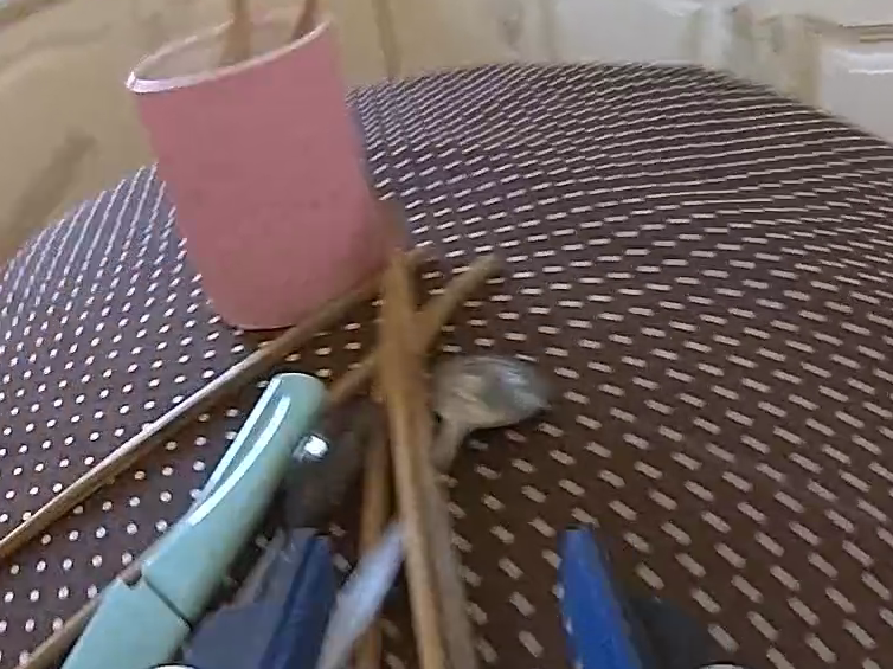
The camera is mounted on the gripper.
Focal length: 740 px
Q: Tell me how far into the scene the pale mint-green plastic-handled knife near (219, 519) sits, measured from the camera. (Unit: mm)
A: 214 millimeters
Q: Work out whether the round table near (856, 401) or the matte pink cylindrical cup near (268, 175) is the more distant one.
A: the matte pink cylindrical cup
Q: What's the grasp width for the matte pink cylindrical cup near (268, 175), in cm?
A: 8.1 centimeters
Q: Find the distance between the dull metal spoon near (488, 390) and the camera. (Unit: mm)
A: 245 millimeters
